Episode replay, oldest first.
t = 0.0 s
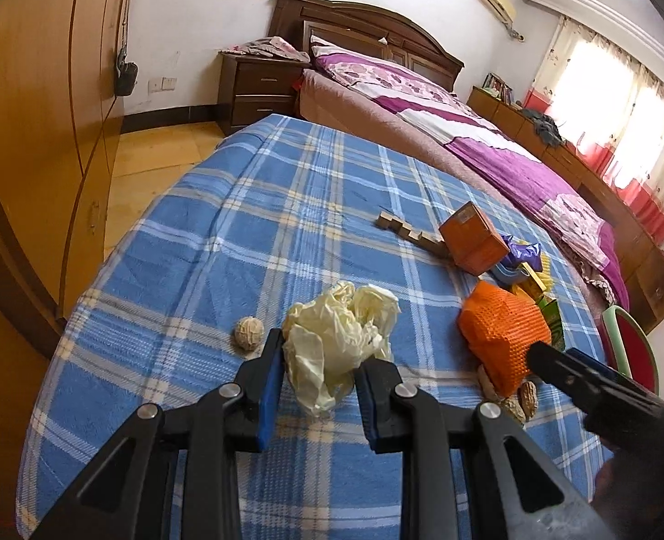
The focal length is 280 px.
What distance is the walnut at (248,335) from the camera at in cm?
14.0
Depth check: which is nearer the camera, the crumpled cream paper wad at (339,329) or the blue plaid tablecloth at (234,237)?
crumpled cream paper wad
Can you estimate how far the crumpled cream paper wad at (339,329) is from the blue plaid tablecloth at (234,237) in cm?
12.9
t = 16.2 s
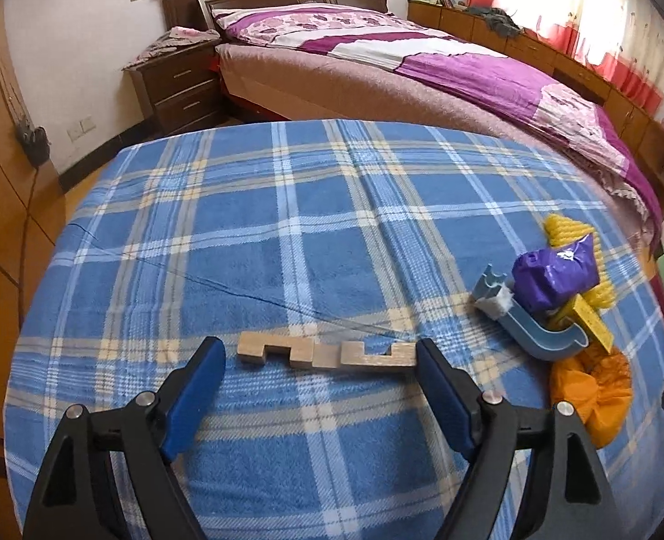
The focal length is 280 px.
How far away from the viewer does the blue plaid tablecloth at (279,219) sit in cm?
16.5
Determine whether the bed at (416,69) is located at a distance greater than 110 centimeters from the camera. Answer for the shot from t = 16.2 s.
no
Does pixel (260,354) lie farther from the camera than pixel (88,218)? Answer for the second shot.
no
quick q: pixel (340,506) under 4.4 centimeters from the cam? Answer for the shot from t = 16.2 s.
no
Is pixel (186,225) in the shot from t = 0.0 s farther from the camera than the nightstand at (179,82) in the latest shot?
no
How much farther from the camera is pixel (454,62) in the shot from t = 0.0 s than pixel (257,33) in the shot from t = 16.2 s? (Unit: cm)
114.0
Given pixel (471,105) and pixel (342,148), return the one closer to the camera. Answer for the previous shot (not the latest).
pixel (342,148)
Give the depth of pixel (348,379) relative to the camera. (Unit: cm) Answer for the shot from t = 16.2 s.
11.4
